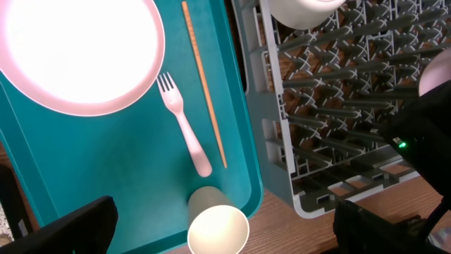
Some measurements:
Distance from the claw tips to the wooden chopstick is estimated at 26.4 centimetres.
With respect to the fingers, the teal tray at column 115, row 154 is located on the left.
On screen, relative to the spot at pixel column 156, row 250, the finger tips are higher.
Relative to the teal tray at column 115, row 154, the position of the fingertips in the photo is lower.
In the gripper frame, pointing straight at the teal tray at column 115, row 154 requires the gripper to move down.
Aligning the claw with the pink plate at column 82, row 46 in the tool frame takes 17.6 centimetres to the left and 3.9 centimetres up.
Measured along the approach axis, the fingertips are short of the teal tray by 19.0 centimetres.
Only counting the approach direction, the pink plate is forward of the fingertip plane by 22.1 centimetres.
